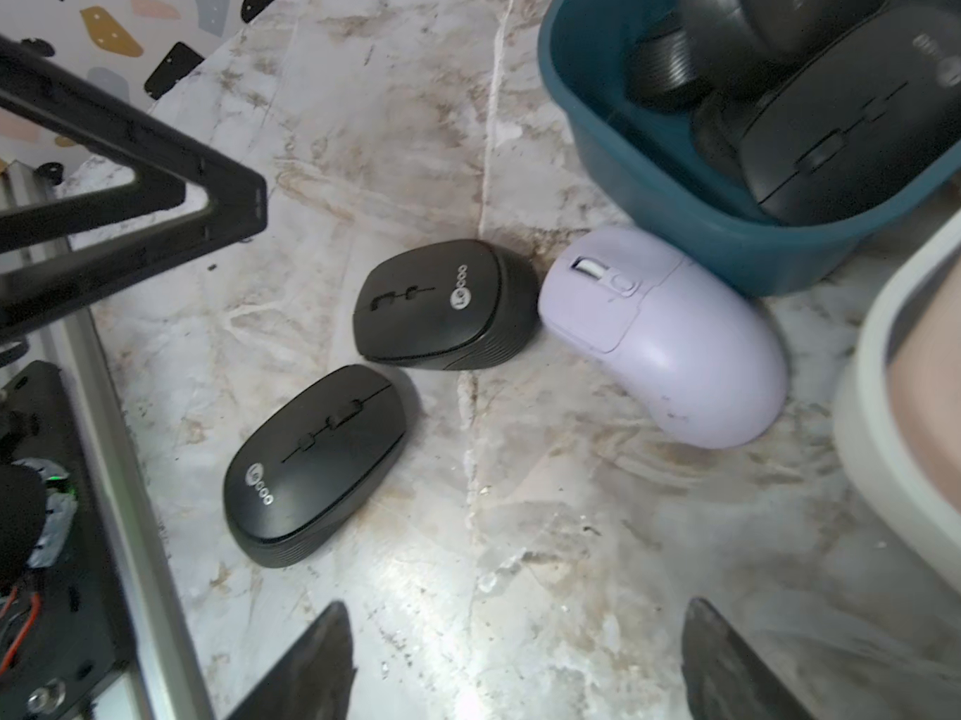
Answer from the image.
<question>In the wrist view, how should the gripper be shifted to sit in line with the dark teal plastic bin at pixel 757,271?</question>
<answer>8.7 centimetres to the right; 3.7 centimetres up</answer>
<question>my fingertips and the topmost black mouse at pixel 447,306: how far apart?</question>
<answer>14.5 centimetres</answer>
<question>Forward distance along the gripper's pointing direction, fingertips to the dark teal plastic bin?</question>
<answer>10.9 centimetres</answer>
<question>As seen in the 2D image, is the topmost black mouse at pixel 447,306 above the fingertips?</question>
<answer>yes</answer>
